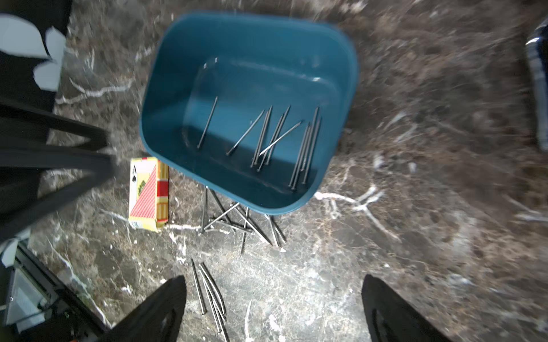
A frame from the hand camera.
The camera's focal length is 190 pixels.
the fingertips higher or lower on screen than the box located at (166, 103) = Lower
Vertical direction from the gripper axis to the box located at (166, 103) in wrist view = Up
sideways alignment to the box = Left: 14.9 centimetres
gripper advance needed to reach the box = 21.7 centimetres
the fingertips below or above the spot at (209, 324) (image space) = Above
